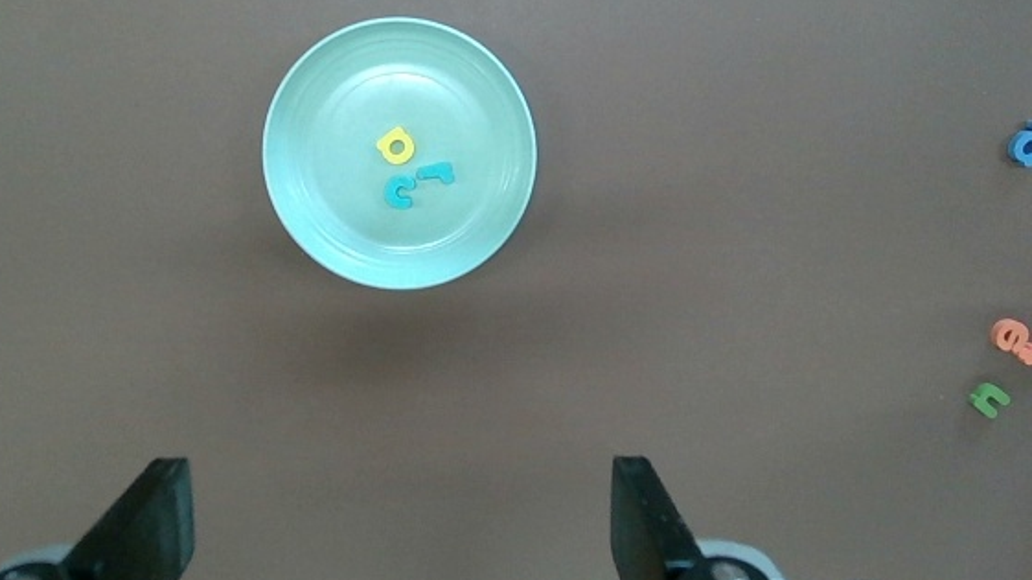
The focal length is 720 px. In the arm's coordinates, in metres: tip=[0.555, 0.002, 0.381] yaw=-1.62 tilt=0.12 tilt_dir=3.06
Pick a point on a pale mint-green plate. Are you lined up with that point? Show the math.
Pale mint-green plate: at (389, 74)
Spot straight below the gripper: (437, 183)
Error right in the picture ≈ -0.034 m
Error up in the picture ≈ 0.081 m
Picture right, in the arm's axes = (cos(yaw), sin(yaw)) = (cos(-1.62), sin(-1.62)) = (-0.049, -0.999)
Picture up, in the arm's axes = (-sin(yaw), cos(yaw)) = (0.999, -0.049)
Move = error right * picture right + error up * picture up = -0.034 * (-0.049, -0.999) + 0.081 * (0.999, -0.049) = (0.083, 0.030) m
New position = tip + move = (0.555, 0.002) + (0.083, 0.030) = (0.638, 0.032) m
Length of the move = sqrt(0.083^2 + 0.030^2) = 0.088 m
Lined up (within 0.02 m)? 0.088 >= 0.02, so no
